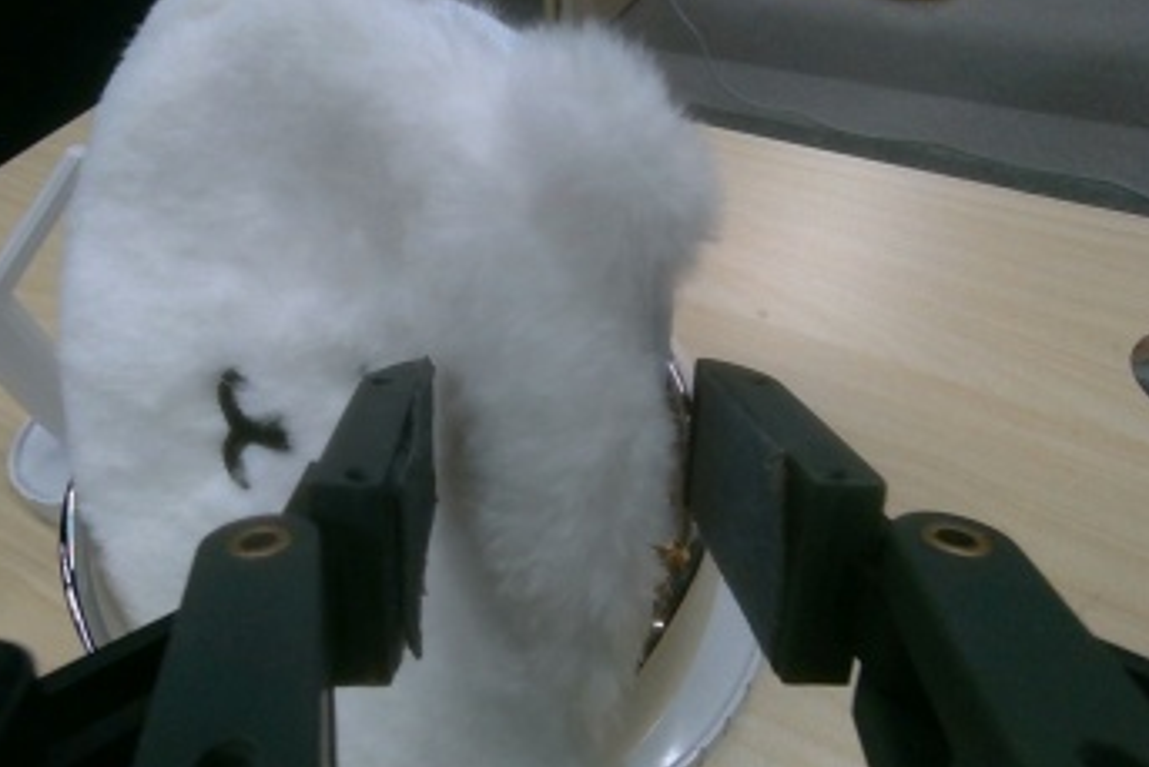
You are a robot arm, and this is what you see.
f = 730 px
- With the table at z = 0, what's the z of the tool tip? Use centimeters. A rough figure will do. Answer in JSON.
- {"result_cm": 12}
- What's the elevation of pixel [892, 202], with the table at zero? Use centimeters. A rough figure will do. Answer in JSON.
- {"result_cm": 0}
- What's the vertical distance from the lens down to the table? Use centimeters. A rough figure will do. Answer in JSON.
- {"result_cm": 21}
